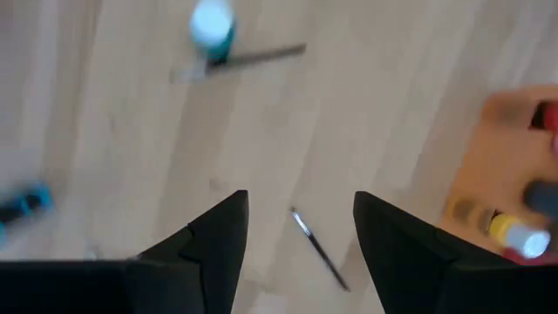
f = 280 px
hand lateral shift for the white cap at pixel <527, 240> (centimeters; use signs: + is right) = 23.4
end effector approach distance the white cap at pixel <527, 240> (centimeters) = 13.3
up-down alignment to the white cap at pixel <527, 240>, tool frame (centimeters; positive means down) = 11.9
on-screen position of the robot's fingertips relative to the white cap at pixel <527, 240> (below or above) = above
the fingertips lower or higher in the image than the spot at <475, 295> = higher
